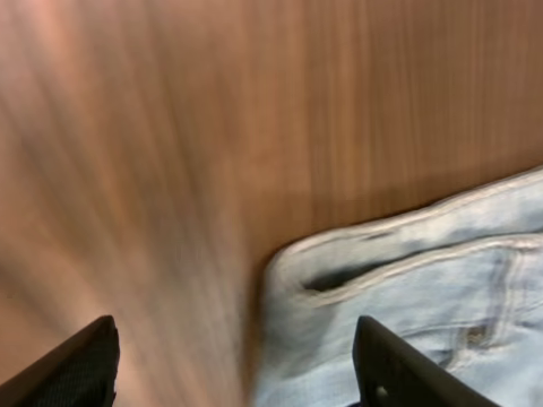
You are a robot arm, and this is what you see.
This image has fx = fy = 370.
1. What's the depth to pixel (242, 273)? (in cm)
12.8 cm.
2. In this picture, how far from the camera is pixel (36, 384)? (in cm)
5.7 cm.
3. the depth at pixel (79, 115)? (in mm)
88 mm.
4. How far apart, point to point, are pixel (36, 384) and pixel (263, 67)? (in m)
0.087 m.
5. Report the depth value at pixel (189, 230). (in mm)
113 mm.
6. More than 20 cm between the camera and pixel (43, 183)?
No.
